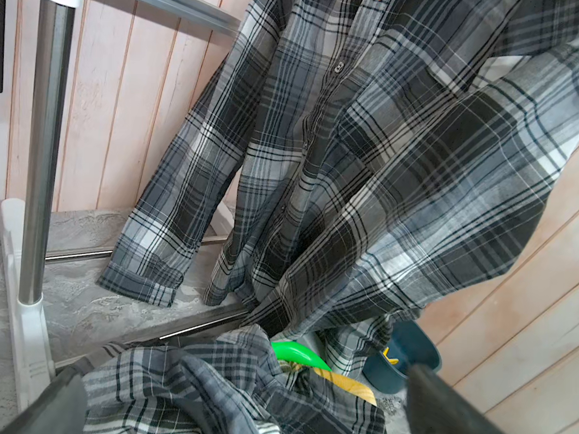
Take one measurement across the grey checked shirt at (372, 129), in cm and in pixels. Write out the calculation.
Physical span ≈ 37.5 cm
Edge pixels: (230, 50), (537, 221)
Apparent span = √((537 − 230)² + (221 − 50)²) = 351 px
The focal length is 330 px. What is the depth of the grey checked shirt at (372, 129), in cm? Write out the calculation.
Depth = focal length × physical span ÷ apparent span = 330 × 37.5 ÷ 351 = 35.3 cm
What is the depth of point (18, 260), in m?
0.418
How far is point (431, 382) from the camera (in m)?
0.081
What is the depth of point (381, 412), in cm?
33.1
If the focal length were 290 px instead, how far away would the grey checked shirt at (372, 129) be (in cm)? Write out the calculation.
Depth = focal length × physical span ÷ apparent span = 290 × 37.5 ÷ 351 = 31.0 cm
